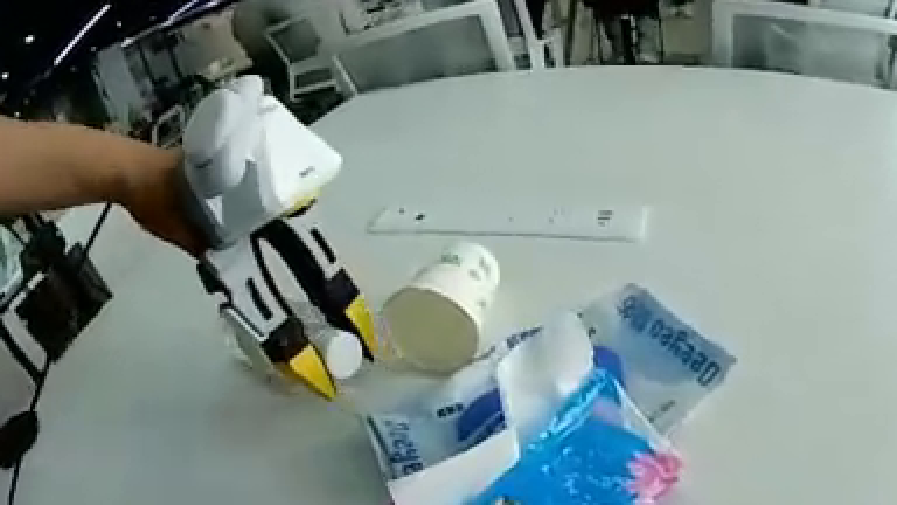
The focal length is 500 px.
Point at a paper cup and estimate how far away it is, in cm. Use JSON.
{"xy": [435, 316], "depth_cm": 33.3}
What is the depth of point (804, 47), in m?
0.710
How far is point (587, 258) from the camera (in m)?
0.431
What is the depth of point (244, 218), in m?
0.211
